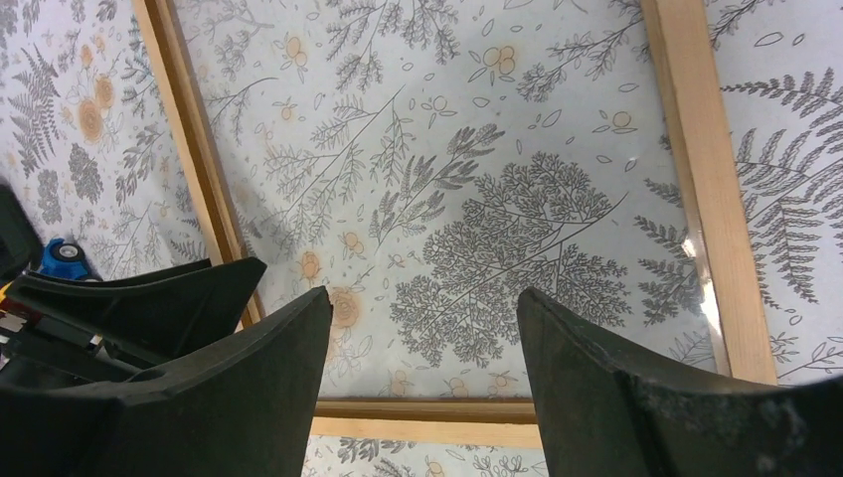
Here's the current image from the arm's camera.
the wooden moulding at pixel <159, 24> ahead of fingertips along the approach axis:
25 centimetres
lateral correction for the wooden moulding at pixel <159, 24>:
Left
